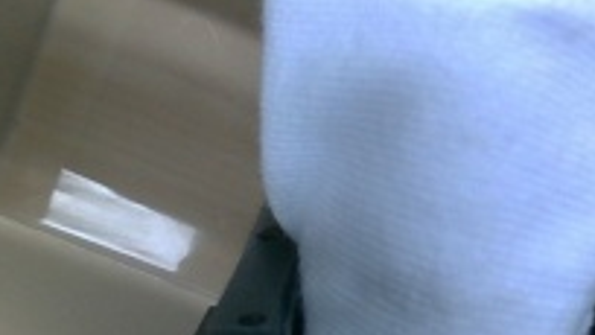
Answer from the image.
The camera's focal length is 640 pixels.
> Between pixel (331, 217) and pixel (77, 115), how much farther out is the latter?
68 millimetres
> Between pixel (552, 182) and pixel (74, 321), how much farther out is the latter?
57 millimetres
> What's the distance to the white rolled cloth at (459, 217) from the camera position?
67 millimetres
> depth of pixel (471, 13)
67 millimetres
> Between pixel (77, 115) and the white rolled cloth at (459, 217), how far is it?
102 millimetres
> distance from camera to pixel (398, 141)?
70 millimetres
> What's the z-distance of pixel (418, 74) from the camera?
68 millimetres
